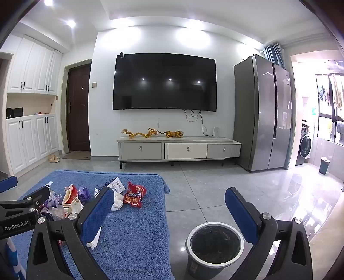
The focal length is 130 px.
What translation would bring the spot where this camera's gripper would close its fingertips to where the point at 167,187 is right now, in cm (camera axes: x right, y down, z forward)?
(-1.2, 14.5, 50.3)

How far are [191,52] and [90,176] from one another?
84.10 inches

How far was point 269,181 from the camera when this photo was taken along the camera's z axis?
1.35 metres

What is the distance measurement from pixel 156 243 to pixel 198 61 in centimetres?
214.2

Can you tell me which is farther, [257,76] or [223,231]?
[257,76]

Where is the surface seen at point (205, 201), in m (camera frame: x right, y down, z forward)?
(0.319, 0.460, 1.098)

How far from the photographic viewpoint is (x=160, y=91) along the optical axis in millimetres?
1732

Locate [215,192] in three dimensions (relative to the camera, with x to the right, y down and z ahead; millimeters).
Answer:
(457, 426, 1233)

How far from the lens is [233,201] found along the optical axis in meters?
0.10

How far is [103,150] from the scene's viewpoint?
192.3 cm

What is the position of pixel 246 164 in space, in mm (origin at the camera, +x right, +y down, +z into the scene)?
(1118, 215, 1722)

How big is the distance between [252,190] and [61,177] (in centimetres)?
164.6

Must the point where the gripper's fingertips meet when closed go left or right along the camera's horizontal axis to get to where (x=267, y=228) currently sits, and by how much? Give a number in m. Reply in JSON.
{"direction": "right", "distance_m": 0.058}

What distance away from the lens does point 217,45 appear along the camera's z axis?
1639mm

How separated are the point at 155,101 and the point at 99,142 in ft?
3.51

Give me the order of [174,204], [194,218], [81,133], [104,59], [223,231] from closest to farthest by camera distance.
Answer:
[223,231] → [194,218] → [174,204] → [104,59] → [81,133]

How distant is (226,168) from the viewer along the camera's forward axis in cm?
181.8

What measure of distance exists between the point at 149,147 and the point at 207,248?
137.2 centimetres

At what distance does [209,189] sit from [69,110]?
306.2cm

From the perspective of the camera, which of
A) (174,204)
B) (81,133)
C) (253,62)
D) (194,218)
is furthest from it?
(81,133)

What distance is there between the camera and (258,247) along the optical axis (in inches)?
1.70

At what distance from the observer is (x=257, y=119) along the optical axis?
1442 mm

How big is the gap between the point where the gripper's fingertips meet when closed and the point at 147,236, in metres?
0.22

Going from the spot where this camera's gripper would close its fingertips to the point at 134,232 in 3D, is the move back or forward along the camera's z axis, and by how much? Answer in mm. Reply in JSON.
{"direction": "forward", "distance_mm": 138}

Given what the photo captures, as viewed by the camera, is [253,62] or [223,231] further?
[253,62]

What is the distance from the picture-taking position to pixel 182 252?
598mm

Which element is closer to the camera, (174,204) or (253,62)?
(174,204)
